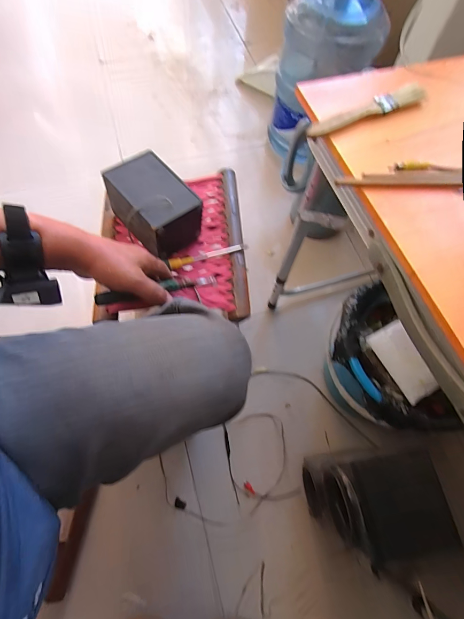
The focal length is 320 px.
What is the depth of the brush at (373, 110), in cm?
33.5
